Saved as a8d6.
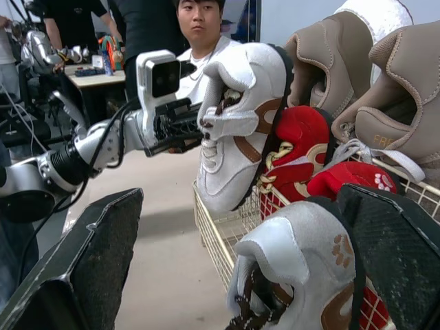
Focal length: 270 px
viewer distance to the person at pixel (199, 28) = 0.835 m.
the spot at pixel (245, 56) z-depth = 0.200 m.
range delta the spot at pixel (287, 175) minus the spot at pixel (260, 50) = 0.045 m.
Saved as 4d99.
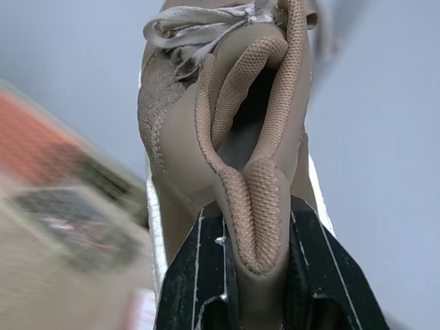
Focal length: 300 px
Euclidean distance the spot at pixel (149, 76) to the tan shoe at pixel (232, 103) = 0.055 m.
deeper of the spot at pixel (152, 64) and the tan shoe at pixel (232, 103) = The spot at pixel (152, 64).
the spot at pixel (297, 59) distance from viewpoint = 0.088 m.
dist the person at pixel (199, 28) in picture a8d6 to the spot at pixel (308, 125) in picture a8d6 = 0.729 m.
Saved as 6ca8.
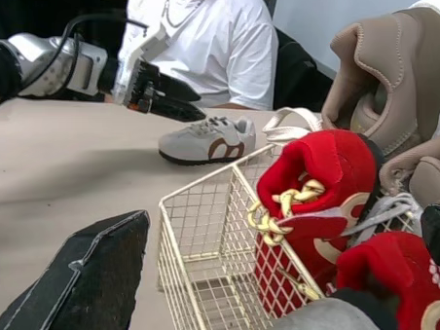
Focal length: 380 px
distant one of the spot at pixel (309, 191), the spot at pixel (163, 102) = The spot at pixel (163, 102).
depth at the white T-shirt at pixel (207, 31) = 0.916 m.
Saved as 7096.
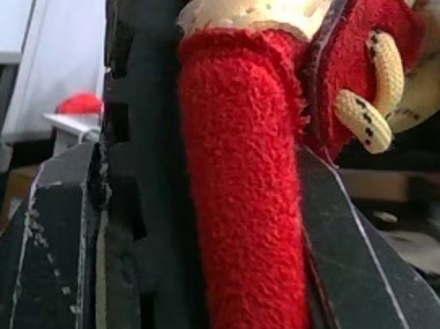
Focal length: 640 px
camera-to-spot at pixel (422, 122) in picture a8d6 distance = 0.174 m.
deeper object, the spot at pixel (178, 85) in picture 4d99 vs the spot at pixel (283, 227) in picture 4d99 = The spot at pixel (178, 85) in picture 4d99.
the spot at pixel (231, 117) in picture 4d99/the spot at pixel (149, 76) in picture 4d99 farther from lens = The spot at pixel (149, 76) in picture 4d99.
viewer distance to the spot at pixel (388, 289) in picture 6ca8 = 0.185 m.
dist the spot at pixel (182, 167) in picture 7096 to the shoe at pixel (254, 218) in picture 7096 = 0.011 m.
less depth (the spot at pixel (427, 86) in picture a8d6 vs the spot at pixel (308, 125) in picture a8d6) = The spot at pixel (427, 86) in picture a8d6.
